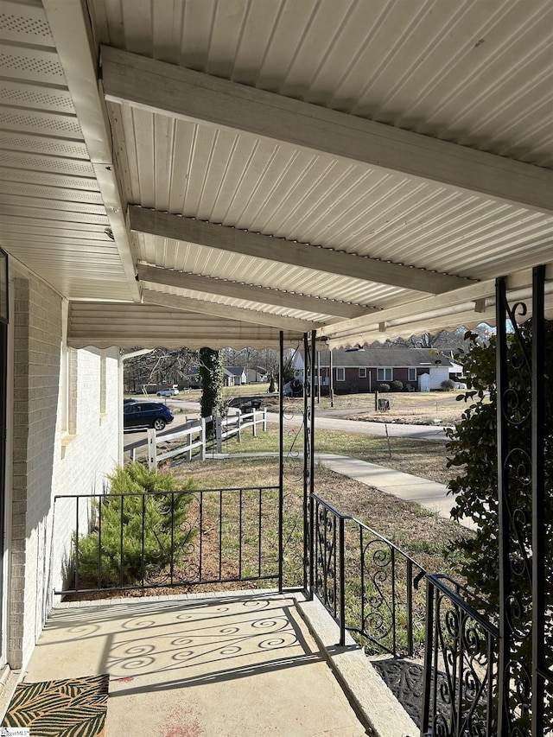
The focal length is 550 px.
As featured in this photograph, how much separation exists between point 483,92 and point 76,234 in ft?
5.40

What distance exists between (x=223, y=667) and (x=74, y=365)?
124 inches

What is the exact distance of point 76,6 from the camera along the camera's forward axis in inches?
33.8

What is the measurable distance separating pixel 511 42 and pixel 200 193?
131 centimetres

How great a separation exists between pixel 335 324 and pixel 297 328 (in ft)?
1.58

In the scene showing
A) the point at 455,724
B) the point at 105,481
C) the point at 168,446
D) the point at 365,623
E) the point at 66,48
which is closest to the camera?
the point at 66,48

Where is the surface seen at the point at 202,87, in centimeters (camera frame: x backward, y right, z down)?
(-137, -19, -71)

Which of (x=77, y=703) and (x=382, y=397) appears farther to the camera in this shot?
(x=382, y=397)

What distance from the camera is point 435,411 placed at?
72.1ft

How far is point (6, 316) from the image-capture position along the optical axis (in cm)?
296

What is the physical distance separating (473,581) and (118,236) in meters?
2.52

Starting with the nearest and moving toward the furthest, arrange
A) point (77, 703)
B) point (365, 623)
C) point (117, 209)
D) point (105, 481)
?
point (117, 209) < point (77, 703) < point (365, 623) < point (105, 481)

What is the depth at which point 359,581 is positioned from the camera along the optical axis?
19.6ft

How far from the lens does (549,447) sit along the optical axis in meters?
2.66

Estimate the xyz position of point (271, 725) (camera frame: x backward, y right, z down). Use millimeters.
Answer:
(-2887, -25, 1889)

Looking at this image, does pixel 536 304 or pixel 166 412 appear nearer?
pixel 536 304

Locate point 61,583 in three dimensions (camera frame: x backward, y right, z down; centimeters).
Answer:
(-461, -181, 182)

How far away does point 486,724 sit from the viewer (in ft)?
7.47

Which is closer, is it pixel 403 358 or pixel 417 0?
pixel 417 0

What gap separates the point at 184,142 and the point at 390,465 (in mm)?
12035

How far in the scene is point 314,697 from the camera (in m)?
3.13

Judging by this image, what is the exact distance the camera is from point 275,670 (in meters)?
3.41

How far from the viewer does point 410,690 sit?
3.39 metres
